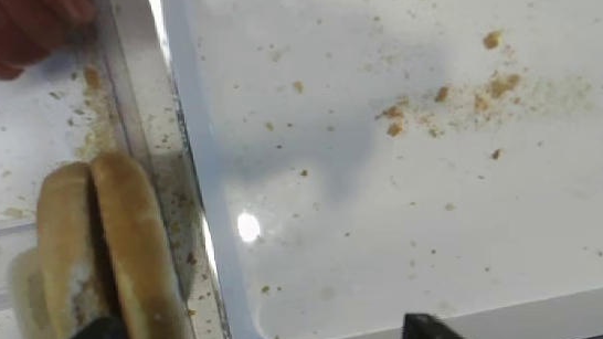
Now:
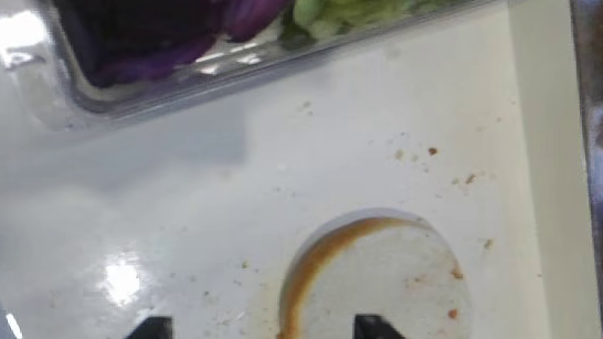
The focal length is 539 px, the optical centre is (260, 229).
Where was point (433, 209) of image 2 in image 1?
out of view
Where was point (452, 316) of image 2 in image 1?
out of view
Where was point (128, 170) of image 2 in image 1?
out of view
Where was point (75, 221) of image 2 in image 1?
out of view
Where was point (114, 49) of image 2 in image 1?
out of view
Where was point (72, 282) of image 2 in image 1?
out of view
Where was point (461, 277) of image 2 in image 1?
out of view
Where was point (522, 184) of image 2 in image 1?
out of view
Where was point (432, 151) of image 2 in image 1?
out of view
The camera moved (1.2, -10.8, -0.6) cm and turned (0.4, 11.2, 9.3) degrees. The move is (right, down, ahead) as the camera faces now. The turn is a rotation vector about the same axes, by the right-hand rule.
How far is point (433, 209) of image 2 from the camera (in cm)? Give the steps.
Same point in image 1: out of view, so can't triangulate
Depth ≈ 24.2 cm
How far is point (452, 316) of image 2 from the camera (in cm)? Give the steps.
Same point in image 1: out of view, so can't triangulate
Depth ≈ 26.0 cm
